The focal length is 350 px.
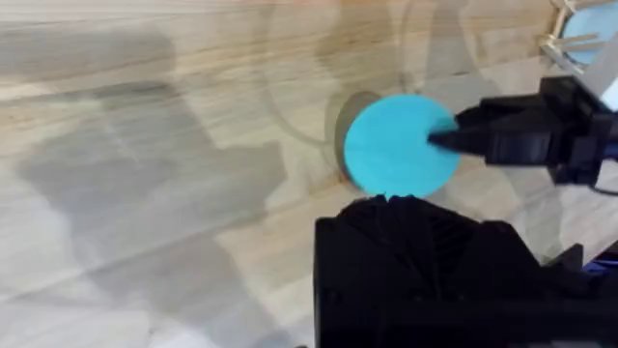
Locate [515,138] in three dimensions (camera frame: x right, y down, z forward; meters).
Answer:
(0.182, -0.034, 0.306)

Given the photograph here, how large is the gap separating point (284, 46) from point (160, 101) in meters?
0.123

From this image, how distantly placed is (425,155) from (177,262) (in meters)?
0.265

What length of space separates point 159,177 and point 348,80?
0.690 feet

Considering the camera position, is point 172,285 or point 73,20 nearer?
point 73,20

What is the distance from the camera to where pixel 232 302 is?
350mm

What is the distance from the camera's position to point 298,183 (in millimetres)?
364

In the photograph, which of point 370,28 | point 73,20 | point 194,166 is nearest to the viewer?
point 73,20

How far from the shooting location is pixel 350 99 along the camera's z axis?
0.378 metres

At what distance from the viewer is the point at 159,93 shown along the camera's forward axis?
284mm

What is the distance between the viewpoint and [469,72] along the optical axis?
0.466m

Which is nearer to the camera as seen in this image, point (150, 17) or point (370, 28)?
point (150, 17)

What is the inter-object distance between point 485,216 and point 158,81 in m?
0.486

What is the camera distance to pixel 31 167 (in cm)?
25.2

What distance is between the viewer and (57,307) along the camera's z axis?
276mm

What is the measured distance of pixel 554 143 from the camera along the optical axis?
30.5 centimetres

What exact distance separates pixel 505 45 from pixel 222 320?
508 millimetres

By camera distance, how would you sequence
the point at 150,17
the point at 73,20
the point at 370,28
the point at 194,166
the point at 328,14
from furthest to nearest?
1. the point at 370,28
2. the point at 328,14
3. the point at 194,166
4. the point at 150,17
5. the point at 73,20

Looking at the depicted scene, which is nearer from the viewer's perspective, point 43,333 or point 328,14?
point 43,333

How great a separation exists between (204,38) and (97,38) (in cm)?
7.8

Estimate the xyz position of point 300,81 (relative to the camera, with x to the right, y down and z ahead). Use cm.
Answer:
(-0.5, -9.4, 34.5)

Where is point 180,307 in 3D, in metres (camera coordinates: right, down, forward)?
(-0.116, 0.120, 0.324)

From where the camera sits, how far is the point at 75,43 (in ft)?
0.824
